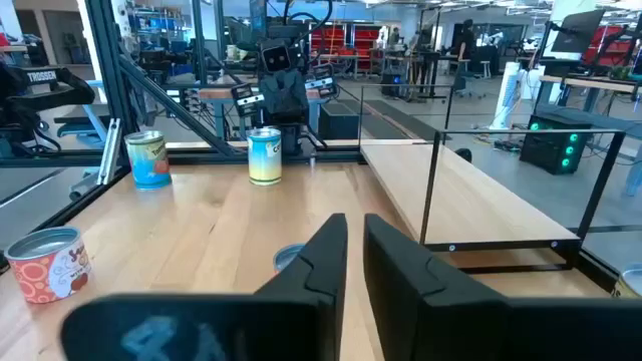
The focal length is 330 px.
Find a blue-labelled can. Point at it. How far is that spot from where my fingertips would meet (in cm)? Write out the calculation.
Where the fingertips would meet: at (352, 233), depth ~ 10.9 cm
Blue-labelled can: at (264, 139), depth ~ 61.7 cm
Forward = object depth - fingertip depth = 61.7 - 10.9 = 50.8 cm
Right of the fingertips ~ -11.7 cm
Down from the fingertips ~ -9.1 cm
Total distance = sqrt(forward**2 + right**2 + down**2) = sqrt(50.8**2 + (-11.7)**2 + (-9.1)**2) = 52.9 cm
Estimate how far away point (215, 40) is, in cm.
250.0
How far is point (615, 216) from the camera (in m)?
2.351
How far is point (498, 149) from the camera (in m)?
3.851
